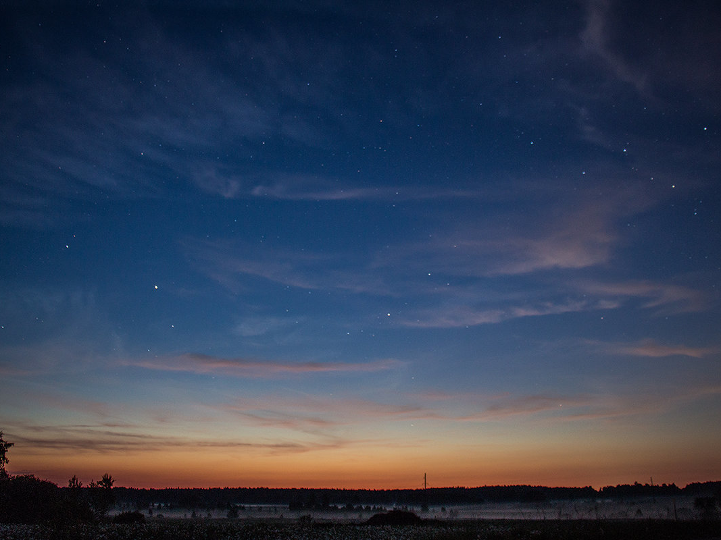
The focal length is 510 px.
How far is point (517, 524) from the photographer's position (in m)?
53.3

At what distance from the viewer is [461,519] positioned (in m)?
77.6

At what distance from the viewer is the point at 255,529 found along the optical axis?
42.4 metres

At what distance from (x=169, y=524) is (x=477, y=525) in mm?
31563

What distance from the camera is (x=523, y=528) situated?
1486 inches

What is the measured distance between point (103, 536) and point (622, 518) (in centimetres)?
5067

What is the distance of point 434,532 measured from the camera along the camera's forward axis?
41398 millimetres

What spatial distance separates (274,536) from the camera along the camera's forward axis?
3733 cm

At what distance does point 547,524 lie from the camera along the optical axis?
148 feet

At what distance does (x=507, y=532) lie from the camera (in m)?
32.7

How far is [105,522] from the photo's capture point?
145 ft

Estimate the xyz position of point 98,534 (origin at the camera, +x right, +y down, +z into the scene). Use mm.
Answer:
(-17781, 18059, 34863)

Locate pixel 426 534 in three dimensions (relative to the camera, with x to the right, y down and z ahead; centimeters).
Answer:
(523, 2081, 3948)

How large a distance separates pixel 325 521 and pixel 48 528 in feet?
167

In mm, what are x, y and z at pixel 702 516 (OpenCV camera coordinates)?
(30651, 22209, 44451)

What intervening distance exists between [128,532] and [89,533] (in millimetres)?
3136
